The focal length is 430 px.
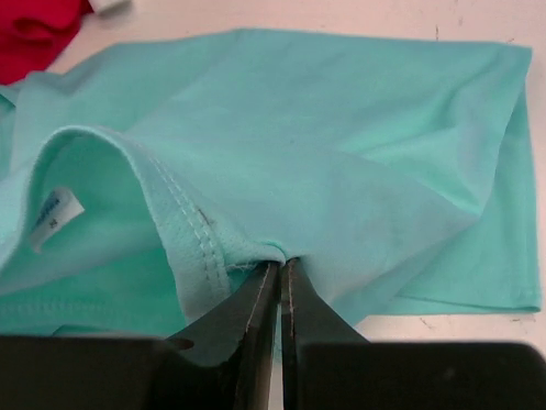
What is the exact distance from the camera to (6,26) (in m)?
0.34

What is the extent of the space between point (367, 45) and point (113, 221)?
259 millimetres

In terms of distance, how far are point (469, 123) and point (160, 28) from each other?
0.865ft

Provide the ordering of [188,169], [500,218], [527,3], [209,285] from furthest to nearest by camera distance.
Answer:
1. [527,3]
2. [500,218]
3. [188,169]
4. [209,285]

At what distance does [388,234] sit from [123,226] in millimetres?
152

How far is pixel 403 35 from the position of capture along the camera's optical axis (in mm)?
362

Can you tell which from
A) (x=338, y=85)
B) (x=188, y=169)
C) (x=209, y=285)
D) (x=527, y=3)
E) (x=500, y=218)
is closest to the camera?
(x=209, y=285)

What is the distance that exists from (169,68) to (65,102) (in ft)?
0.27

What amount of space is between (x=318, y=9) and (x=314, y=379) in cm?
38.7

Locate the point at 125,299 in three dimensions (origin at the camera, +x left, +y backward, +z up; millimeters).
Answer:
(71, -212, -46)

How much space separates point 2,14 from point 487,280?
418 mm

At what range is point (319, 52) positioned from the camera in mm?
354

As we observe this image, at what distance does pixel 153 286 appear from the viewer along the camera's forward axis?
0.21 m

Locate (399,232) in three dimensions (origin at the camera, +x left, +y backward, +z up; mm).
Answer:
(-79, -266, -17)

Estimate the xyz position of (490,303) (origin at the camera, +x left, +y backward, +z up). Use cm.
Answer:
(-15.7, -29.8, -7.1)

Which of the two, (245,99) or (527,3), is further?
(527,3)

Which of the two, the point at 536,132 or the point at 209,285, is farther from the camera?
the point at 536,132

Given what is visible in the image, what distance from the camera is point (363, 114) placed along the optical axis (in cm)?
33.1

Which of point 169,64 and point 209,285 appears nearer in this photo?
point 209,285

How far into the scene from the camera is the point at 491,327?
29.7 cm

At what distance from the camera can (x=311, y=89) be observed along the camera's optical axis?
34.3cm

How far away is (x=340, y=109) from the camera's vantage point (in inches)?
13.20

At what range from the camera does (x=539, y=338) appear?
0.29 meters
